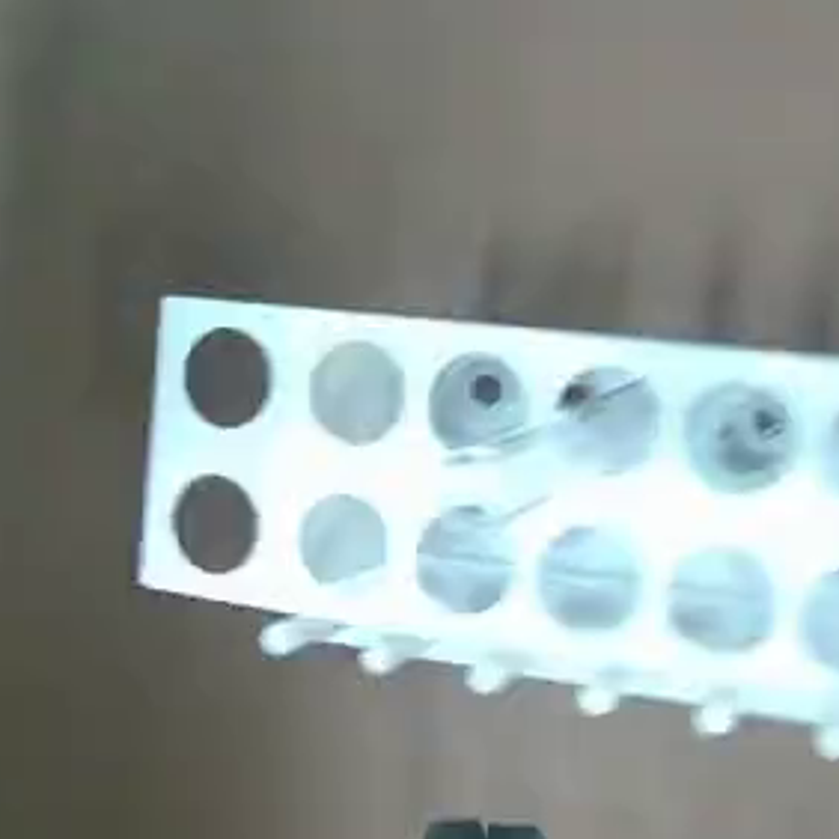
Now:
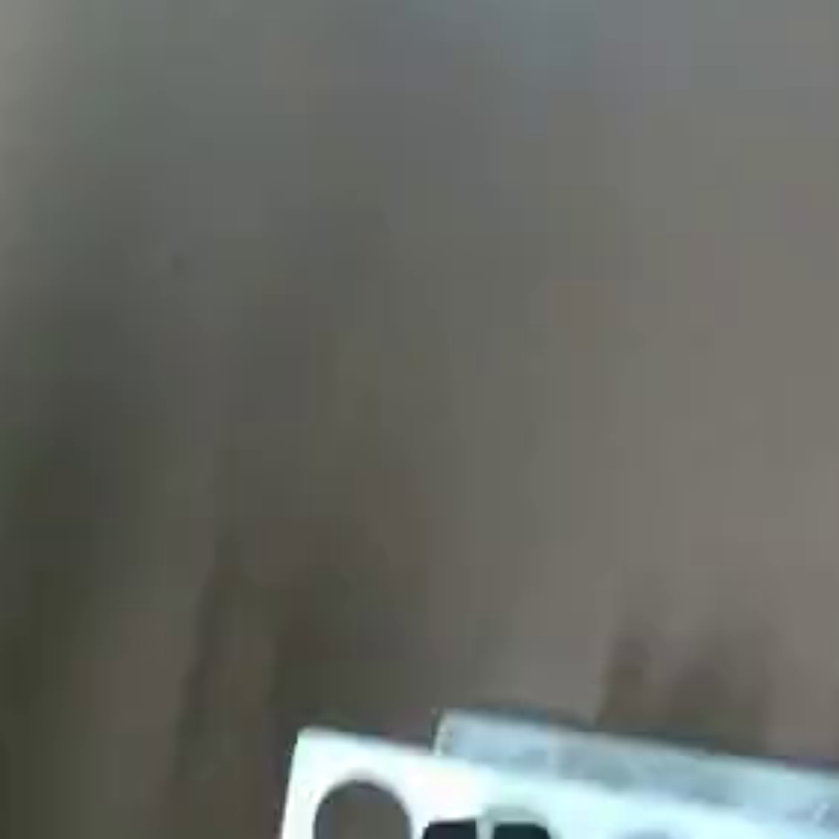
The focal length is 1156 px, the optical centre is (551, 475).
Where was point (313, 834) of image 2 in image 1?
[184, 386]
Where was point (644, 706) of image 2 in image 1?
[515, 297]
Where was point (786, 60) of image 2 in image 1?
out of view
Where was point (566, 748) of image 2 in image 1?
[443, 338]
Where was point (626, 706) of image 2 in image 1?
[498, 298]
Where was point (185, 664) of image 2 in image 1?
[86, 287]
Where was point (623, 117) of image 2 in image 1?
out of view
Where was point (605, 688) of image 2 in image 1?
[479, 282]
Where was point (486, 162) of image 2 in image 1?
out of view
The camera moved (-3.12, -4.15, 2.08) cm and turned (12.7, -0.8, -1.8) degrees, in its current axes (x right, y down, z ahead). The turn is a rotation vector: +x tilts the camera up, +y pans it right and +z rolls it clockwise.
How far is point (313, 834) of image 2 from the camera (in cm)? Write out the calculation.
Same point in image 1: (184, 386)
Lens distortion: small
Corrected for the turn = (184, 386) rotated by (-12.7, 0.8, 1.8) degrees = (198, 632)
Shift in y = 632 - 834 = -202 px
Pixels from centre = 632 - 475 = 157 px
Depth = (focal length * move down - pixels from centre * move ahead) / shift = (1156 * (-4.15) - 157 * 2.08) / (-202) = (-4797.4 - 326.56) / (-202) = -5123.96 / (-202) = 25.4 cm
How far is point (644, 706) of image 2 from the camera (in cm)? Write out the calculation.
Same point in image 1: (515, 297)
Lens distortion: small
Corrected for the turn = (515, 297) rotated by (-12.7, 0.8, 1.8) degrees = (533, 554)
Shift in y = 554 - 706 = -152 px
Pixels from centre = 554 - 475 = 79 px
Depth = (focal length * move down - pixels from centre * move ahead) / shift = (1156 * (-4.15) - 79 * 2.08) / (-152) = (-4797.4 - 164.32) / (-152) = -4961.72 / (-152) = 32.6 cm
